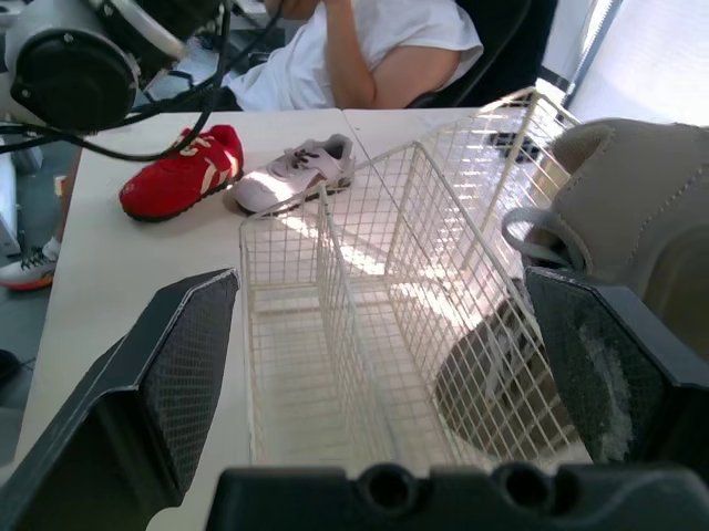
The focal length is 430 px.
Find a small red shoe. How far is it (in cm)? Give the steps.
Position in the image: (171, 185)
Endpoints: (126, 212), (240, 144)
Apparent span = √((240 − 126)² + (212 − 144)²) = 133 px
Real span ≈ 15.5 cm
Distance = focal length × real span / apparent span = 430 × 15.5 / 133 = 50.1 cm
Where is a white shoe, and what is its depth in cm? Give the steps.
Position in the image: (308, 165)
Endpoints: (232, 195), (353, 150)
Apparent span = √((353 − 232)² + (195 − 150)²) = 129 px
Real span ≈ 15.7 cm
Distance = focal length × real span / apparent span = 430 × 15.7 / 129 = 52.3 cm
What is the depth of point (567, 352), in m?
0.083
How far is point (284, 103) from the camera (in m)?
0.985
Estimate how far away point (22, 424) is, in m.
0.315
